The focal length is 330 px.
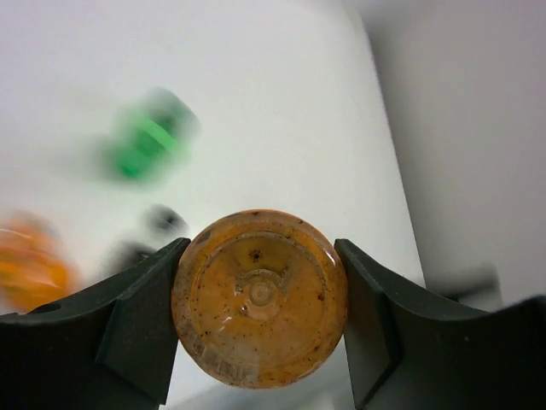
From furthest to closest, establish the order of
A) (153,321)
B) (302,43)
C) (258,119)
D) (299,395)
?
(302,43), (258,119), (299,395), (153,321)

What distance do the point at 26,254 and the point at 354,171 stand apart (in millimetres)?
566

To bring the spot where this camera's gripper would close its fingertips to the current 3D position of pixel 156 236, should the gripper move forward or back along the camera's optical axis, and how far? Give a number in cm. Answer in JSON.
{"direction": "forward", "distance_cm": 27.7}

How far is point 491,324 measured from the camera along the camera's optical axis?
42 millimetres

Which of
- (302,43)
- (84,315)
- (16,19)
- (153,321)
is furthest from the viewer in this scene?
(302,43)

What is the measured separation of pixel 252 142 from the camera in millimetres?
548

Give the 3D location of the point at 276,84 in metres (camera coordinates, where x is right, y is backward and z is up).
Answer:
(0.003, -0.616, 0.232)

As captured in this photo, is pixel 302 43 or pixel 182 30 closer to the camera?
pixel 182 30

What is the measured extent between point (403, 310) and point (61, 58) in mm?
492

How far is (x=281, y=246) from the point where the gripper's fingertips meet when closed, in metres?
0.034

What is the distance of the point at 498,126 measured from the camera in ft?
2.215

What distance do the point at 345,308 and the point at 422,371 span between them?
0.181 feet

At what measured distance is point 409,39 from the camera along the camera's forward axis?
32.18 inches

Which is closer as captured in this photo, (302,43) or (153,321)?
(153,321)

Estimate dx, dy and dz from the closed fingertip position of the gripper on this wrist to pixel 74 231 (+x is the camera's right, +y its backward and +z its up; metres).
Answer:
(-0.222, -0.226, -0.009)

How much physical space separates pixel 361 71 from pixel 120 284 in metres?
0.822

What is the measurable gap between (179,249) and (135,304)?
4.2cm

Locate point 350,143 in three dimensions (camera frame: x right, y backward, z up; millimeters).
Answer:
(158, -703, 140)

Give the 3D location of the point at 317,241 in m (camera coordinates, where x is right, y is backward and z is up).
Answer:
(0.015, -0.118, -0.011)

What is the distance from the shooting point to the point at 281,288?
11.7cm

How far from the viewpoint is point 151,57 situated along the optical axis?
0.479 meters

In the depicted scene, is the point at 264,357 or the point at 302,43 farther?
the point at 302,43

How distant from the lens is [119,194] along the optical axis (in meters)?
0.411

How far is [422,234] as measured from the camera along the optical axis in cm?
83.5

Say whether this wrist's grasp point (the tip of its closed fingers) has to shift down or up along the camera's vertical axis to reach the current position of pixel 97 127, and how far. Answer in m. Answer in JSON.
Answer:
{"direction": "up", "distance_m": 0.119}

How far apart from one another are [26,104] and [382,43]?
82.5cm

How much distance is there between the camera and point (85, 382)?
0.068 m
